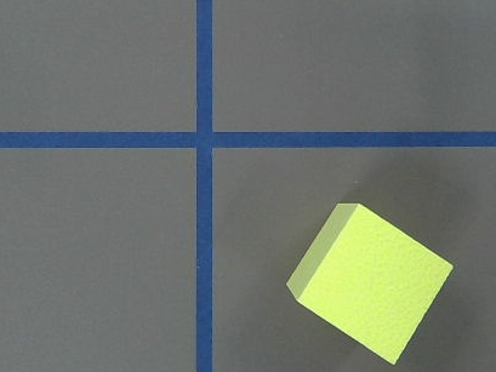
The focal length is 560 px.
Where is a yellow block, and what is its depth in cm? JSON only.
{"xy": [365, 278], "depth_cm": 29.2}
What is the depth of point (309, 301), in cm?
28.9
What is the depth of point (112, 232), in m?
0.344
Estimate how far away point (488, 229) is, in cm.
36.2
